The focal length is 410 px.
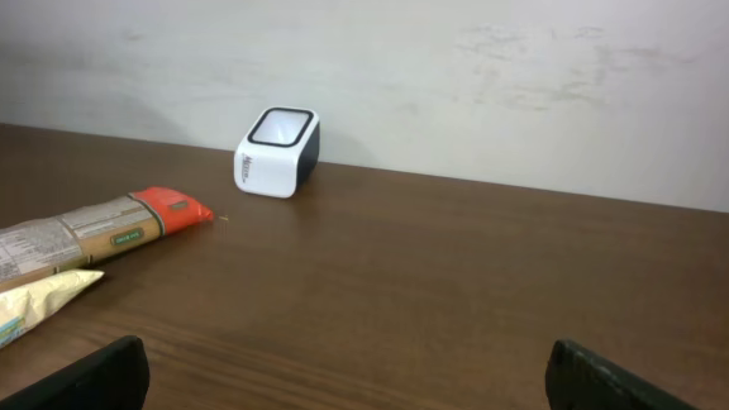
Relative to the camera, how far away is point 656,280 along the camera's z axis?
0.422 metres

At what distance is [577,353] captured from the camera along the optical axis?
0.281ft

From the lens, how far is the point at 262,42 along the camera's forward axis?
59.2 cm

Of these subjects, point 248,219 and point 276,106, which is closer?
point 248,219

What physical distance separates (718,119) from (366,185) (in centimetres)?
43.6

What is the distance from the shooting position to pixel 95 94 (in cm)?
70.0

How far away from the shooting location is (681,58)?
49.0cm

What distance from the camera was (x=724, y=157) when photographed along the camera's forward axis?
53.0 centimetres

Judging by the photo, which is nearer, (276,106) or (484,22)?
(484,22)

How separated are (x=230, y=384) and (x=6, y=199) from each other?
1.479ft

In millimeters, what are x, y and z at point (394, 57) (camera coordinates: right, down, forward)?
(40, -200, 560)

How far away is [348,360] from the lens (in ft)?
1.019

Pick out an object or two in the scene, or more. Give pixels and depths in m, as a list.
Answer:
- scanner (276, 149): 0.526 m
- pale wall (451, 71): 0.552 m

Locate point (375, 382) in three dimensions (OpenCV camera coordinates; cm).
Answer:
(0.8, 12.8, 29.4)

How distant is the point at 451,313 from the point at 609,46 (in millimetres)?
381

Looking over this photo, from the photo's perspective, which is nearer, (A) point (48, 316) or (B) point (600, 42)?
(A) point (48, 316)

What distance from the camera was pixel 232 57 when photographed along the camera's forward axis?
0.613 metres

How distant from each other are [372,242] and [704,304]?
1.047 feet
